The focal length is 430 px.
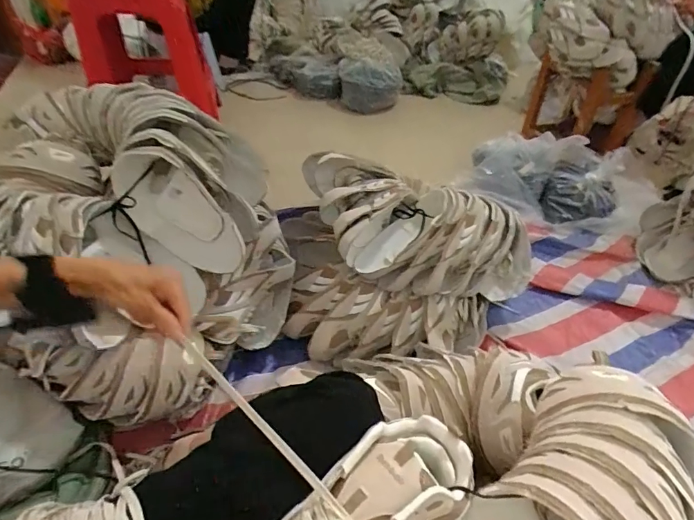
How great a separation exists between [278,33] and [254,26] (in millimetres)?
129

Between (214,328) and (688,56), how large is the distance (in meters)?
1.52

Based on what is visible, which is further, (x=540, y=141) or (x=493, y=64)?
(x=493, y=64)

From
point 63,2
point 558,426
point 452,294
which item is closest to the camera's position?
point 558,426

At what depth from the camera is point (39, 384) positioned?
723mm

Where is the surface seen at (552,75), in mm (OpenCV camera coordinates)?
(732, -655, 1469)

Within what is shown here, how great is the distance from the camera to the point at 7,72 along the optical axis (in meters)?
1.93

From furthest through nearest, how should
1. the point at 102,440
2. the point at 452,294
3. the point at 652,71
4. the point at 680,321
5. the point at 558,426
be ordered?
the point at 652,71
the point at 680,321
the point at 452,294
the point at 102,440
the point at 558,426

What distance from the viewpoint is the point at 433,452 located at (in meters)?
0.42

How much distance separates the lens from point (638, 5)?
116.8 centimetres

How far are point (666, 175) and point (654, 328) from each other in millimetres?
805

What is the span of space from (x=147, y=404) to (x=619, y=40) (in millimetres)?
1516

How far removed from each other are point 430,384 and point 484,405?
79 millimetres

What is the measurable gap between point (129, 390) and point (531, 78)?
2.12 metres

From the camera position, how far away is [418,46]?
1.92 meters

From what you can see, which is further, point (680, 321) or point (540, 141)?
point (540, 141)

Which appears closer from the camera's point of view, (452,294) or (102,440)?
(102,440)

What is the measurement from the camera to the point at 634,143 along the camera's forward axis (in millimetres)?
1677

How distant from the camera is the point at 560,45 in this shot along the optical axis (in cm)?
128.2

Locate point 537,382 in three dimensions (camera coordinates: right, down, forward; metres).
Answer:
(0.229, 0.147, 0.496)

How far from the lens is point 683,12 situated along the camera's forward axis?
1306 mm

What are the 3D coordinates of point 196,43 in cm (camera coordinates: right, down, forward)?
(-48.5, -71.0, 147.3)

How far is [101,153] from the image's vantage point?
2.798 feet
